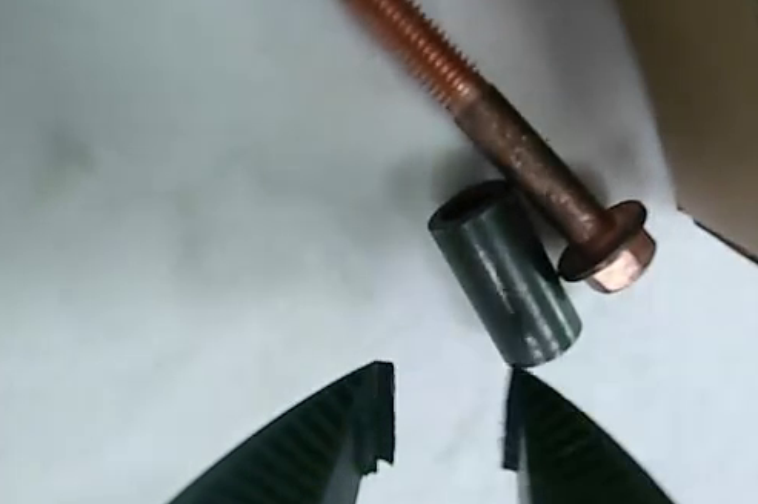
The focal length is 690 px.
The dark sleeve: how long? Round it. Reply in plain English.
In real life, the dark sleeve is about 4 cm long.
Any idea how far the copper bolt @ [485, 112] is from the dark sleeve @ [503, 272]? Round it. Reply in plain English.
The direct distance between the copper bolt and the dark sleeve works out to 3 cm.
